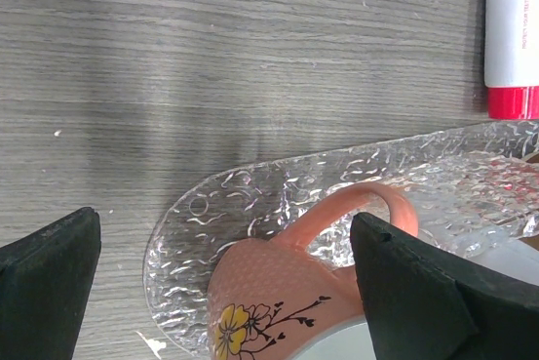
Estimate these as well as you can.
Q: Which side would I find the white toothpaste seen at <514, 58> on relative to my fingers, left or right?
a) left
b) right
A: b)
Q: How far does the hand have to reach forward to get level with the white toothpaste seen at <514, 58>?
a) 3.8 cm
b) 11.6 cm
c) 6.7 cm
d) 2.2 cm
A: b)
